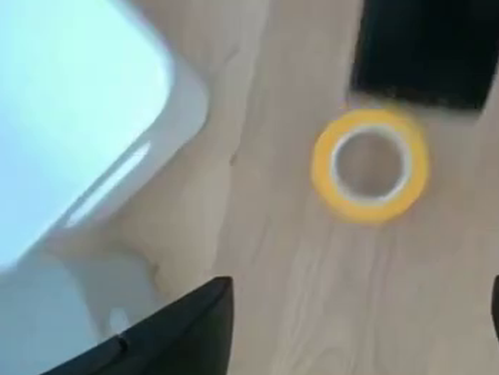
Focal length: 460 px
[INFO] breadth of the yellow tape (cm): 6.1
